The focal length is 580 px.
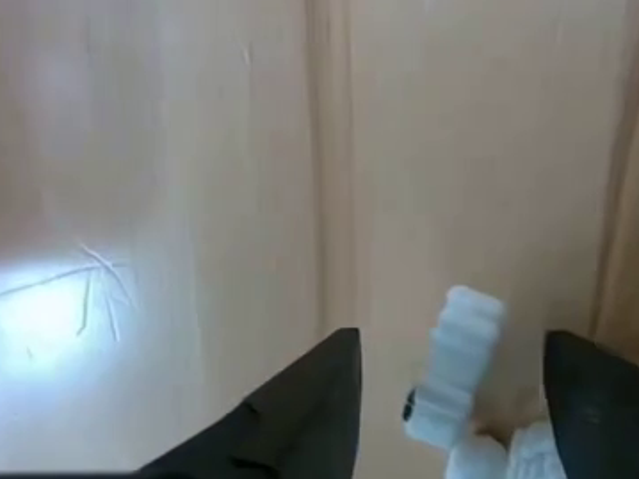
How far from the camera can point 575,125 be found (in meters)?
0.09

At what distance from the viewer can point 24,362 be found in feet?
0.56

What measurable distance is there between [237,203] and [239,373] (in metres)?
0.04

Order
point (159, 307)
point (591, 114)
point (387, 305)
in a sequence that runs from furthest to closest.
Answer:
point (159, 307) > point (387, 305) > point (591, 114)

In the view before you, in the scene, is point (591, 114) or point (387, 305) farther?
point (387, 305)

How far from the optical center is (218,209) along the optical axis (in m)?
0.13

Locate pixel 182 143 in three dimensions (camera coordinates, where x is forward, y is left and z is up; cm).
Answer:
(12.9, 2.9, 2.0)

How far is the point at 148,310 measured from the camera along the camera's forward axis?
14.6cm

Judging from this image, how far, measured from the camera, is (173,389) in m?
0.15

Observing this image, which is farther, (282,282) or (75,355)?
(75,355)

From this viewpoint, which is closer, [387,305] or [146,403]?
[387,305]

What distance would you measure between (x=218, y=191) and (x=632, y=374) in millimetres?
88

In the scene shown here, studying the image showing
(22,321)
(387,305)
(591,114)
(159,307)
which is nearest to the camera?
(591,114)

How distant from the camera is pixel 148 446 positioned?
15.9 centimetres

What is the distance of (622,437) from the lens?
0.232ft

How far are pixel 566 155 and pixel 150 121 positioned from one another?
0.285 ft

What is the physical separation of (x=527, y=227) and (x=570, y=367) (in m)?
0.03

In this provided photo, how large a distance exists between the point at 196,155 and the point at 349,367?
0.202 ft

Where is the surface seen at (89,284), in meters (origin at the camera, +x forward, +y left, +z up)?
(0.152, 0.056, -0.011)

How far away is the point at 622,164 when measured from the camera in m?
0.09

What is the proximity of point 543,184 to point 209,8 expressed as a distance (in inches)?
2.86

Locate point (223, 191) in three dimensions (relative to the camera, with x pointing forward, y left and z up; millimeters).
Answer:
(127, 20, 10)

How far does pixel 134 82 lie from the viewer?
0.13 m
